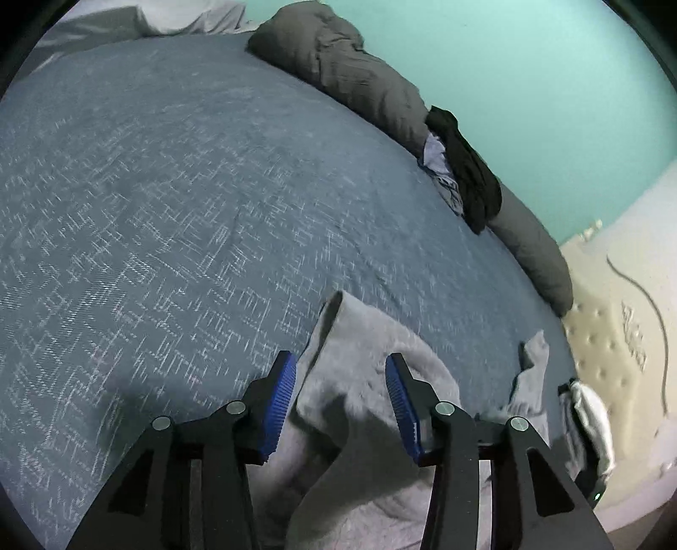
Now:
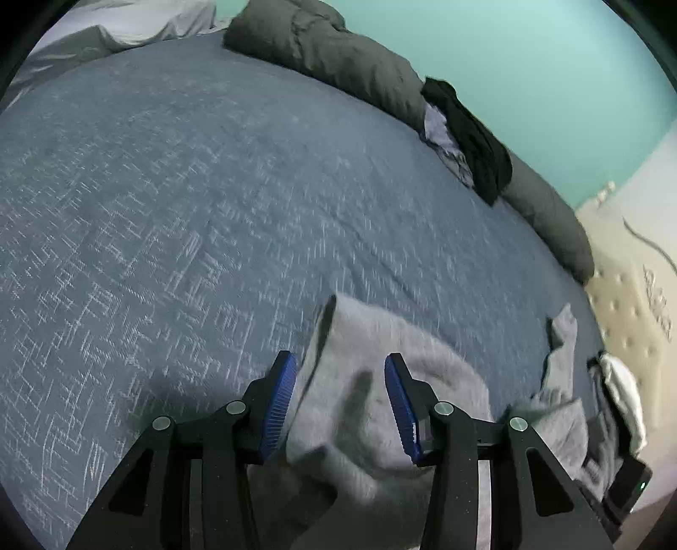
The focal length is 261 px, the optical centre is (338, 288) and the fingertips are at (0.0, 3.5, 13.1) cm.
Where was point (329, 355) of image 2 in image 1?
[330, 339]
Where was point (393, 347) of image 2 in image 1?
[382, 339]
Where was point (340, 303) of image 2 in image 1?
[345, 297]
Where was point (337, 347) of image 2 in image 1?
[337, 333]
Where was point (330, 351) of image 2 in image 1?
[334, 335]
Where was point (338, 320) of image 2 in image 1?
[343, 310]
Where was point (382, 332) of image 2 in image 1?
[377, 326]
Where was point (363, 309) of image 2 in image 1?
[362, 306]
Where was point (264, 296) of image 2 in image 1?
[280, 286]
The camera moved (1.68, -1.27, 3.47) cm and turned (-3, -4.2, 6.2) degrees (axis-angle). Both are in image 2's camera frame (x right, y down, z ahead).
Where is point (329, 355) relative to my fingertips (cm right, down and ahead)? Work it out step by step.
Match in image 1: (330, 339)
Lens distortion: small
Corrected for the turn = (330, 339) rotated by (3, 4.2, -6.2) degrees = (354, 325)
Shift in y = 325 - 355 = -30 px
Pixels from centre = 325 - 288 = 37 px
Depth = (focal length * move down - pixels from centre * move ahead) / shift = (261 * (-1.27) - 37 * 3.47) / (-30) = (-331.47 - 128.39) / (-30) = -459.86 / (-30) = 15.3 cm
Right of the camera = (x - centre x) * depth / focal length = (329 - 338) * 15.3 / 261 = -0.5 cm
Down from the camera = (y - centre y) * depth / focal length = (355 - 288) * 15.3 / 261 = 3.9 cm
From the fingertips = (right, down, depth) - fingertips = (-0.5, 3.9, 15.3) - (0.0, 3.5, 13.1) = (-0.5, 0.4, 2.2) cm
Would the fingertips close on that exact spot? no
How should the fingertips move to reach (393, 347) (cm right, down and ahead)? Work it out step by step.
Match in image 1: (382, 339)
Lens distortion: small
Corrected for the turn = (382, 339) rotated by (3, 4.2, -6.2) degrees = (406, 320)
Shift in y = 320 - 347 = -27 px
Pixels from centre = 320 - 288 = 32 px
Depth = (focal length * move down - pixels from centre * move ahead) / shift = (261 * (-1.27) - 32 * 3.47) / (-27) = (-331.47 - 111.04) / (-27) = -442.51 / (-27) = 16.4 cm
Right of the camera ~ 3.6 cm
Down from the camera ~ 3.8 cm
From the fingertips = (right, down, depth) - fingertips = (3.6, 3.8, 16.4) - (0.0, 3.5, 13.1) = (3.6, 0.3, 3.3) cm
Would the fingertips close on that exact spot? no
